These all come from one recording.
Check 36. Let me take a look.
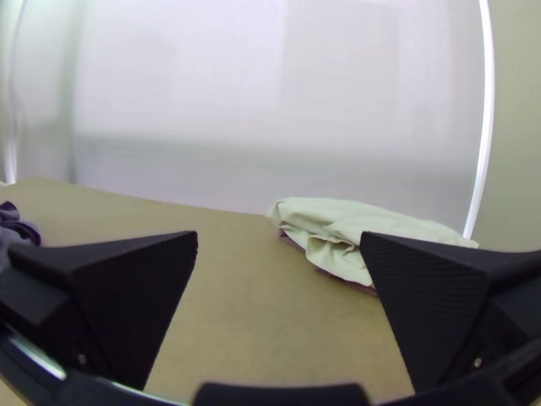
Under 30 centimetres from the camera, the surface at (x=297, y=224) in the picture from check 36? No.
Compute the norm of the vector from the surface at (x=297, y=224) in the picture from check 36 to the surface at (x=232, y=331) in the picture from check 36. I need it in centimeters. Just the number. 20.4
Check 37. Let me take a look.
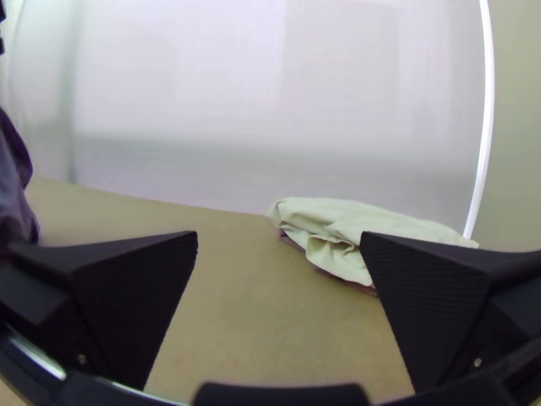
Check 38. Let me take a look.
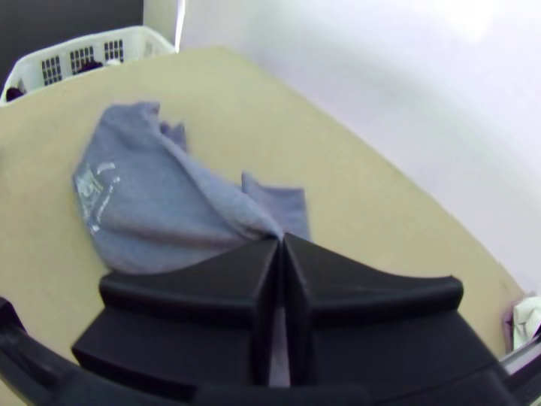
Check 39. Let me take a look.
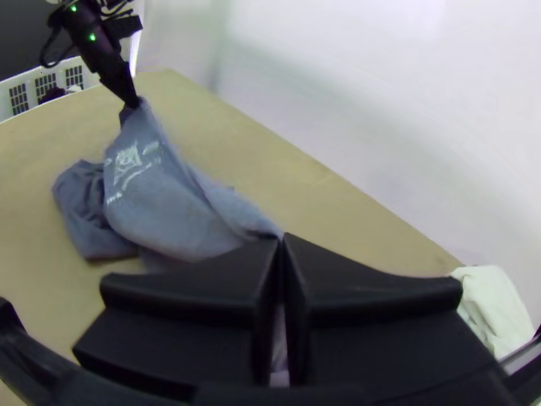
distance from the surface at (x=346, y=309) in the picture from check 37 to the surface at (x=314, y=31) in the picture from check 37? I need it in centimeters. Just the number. 60.0
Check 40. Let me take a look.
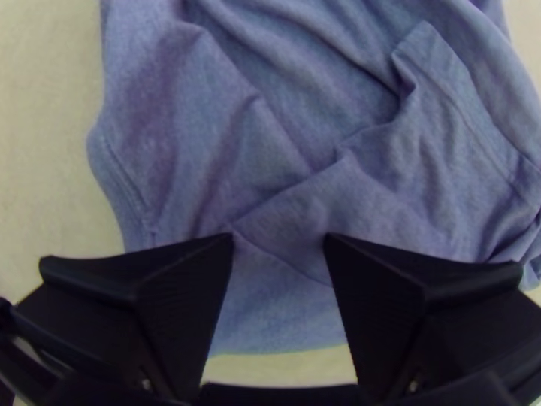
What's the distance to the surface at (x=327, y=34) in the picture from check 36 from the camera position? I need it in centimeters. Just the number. 52.6
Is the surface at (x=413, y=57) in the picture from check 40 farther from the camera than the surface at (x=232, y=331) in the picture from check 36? No.
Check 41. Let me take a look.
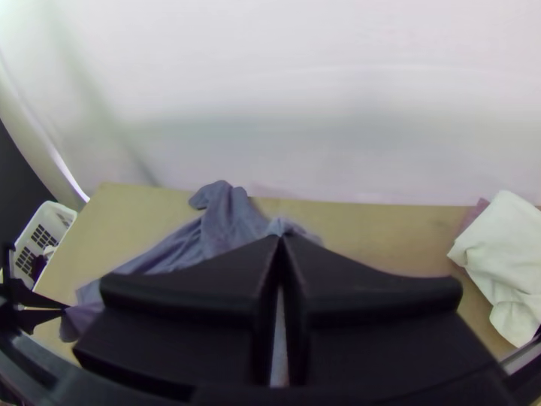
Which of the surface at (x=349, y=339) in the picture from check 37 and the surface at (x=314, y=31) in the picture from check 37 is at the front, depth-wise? surface at (x=349, y=339) in the picture from check 37
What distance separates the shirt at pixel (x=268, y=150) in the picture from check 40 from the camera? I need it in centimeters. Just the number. 11.8
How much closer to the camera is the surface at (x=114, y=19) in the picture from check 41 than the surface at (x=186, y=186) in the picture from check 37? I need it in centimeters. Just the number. 33.4
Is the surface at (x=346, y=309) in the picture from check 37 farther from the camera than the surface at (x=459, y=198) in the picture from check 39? No.
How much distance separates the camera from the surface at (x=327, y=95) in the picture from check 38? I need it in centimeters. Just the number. 56.4
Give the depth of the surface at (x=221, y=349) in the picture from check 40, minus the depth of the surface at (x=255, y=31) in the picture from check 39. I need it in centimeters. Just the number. -39.0
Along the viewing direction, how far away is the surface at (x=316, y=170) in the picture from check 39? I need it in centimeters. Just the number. 49.8
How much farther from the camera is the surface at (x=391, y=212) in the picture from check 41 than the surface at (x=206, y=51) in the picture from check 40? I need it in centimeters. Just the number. 30.5
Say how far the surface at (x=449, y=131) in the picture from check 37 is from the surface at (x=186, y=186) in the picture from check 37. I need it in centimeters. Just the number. 73.7
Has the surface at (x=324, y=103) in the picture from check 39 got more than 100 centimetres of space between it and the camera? No.
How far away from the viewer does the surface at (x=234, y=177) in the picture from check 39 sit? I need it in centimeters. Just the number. 43.3
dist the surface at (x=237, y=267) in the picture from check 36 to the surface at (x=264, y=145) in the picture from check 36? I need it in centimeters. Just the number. 34.8
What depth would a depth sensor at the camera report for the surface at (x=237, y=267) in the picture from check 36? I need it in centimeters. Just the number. 37.1
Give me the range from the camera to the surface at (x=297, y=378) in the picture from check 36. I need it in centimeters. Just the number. 19.0
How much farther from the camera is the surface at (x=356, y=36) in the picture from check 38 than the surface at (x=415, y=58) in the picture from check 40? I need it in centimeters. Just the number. 33.1
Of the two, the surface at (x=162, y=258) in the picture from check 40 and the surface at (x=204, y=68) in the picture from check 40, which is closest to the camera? surface at (x=162, y=258) in the picture from check 40
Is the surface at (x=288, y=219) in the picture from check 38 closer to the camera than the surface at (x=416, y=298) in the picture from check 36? No.
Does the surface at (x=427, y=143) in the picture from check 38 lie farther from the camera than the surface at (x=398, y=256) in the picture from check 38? Yes.
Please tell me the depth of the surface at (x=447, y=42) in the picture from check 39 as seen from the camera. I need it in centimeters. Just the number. 31.1
